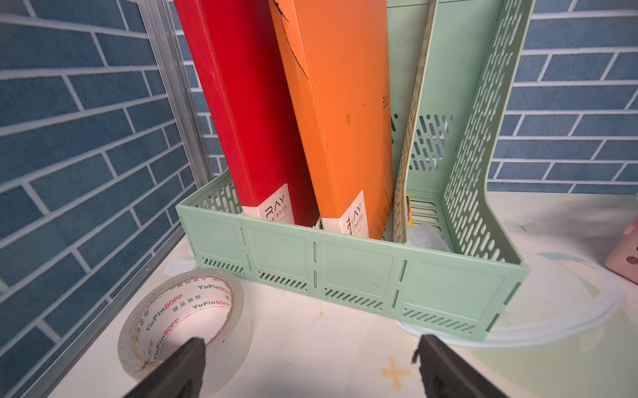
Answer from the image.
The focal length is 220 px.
Relative to the jaws, the side-to-side position of the tape roll at (196, 305) is 0.120 m left.
In the eye-in-hand camera, the up/down gap between the gripper's aim and the yellow cross at (393, 372) is 0.108 m down.
The tape roll at (196, 305) appears at a camera distance of 0.227 m.
The side-to-side move that centers the gripper on the yellow cross at (393, 372) is 0.065 m right.
